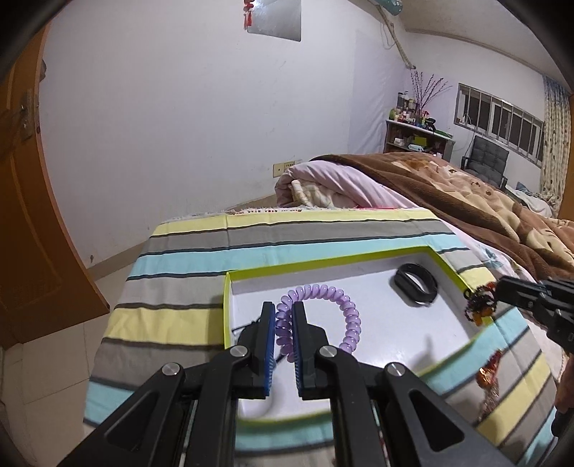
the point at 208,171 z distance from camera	111 cm
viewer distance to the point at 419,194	59 cm
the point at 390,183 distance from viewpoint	60 cm
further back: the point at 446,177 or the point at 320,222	The point at 446,177
